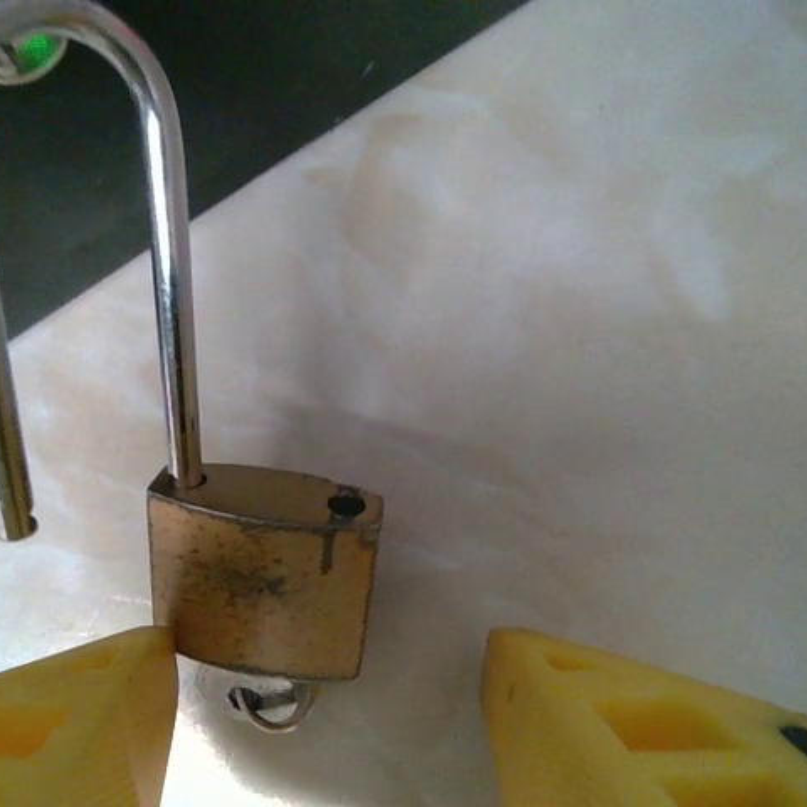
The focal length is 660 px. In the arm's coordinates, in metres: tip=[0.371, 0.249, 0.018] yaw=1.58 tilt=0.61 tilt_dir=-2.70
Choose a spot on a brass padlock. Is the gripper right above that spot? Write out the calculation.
Brass padlock: at (264, 574)
Spot straight below the gripper: (332, 660)
Gap right in the image ≈ -0.007 m
Gap up in the image ≈ 0.013 m
Image right, in the arm's axes = (cos(yaw), sin(yaw)) = (cos(1.58), sin(1.58)) = (-0.009, 1.000)
Image up, in the arm's axes = (-sin(yaw), cos(yaw)) = (-1.000, -0.009)
Move = gap right × image right + gap up × image up = -0.007 × (-0.009, 1.000) + 0.013 × (-1.000, -0.009) = (-0.013, -0.007) m
Target = tip + move = (0.371, 0.249) + (-0.013, -0.007) = (0.358, 0.242) m
Length of the move = √((-0.013)² + (-0.007)²) = 0.015 m
Lined up (within 0.02 m)? 0.015 < 0.02, so yes
